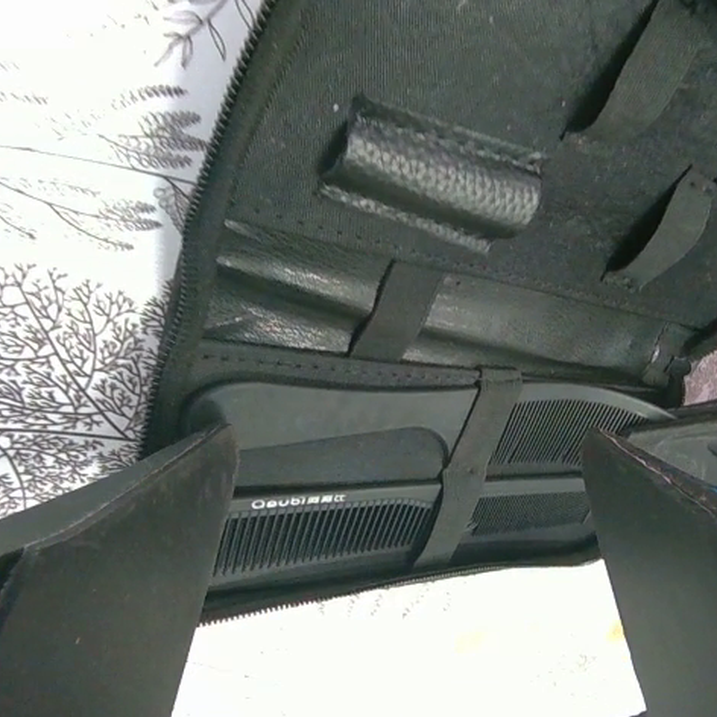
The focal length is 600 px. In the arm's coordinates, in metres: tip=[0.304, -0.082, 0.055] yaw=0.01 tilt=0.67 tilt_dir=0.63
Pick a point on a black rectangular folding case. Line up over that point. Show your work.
Black rectangular folding case: pixel (479, 221)
Where the gripper would land: (352, 388)
Gap right in the image ≈ 0.029 m
Gap up in the image ≈ 0.048 m
Image right, in the arm's axes = (cos(yaw), sin(yaw)) = (cos(0.01), sin(0.01)) = (1.000, 0.010)
Image up, in the arm's axes = (-sin(yaw), cos(yaw)) = (-0.010, 1.000)
Move = gap right × image right + gap up × image up = 0.029 × (1.000, 0.010) + 0.048 × (-0.010, 1.000) = (0.029, 0.048) m
Goal = tip + move = (0.304, -0.082) + (0.029, 0.048) = (0.333, -0.034) m
Length of the move = √(0.029² + 0.048²) = 0.056 m
Lined up to begin with (within 0.02 m)? 0.056 ≥ 0.02, so no
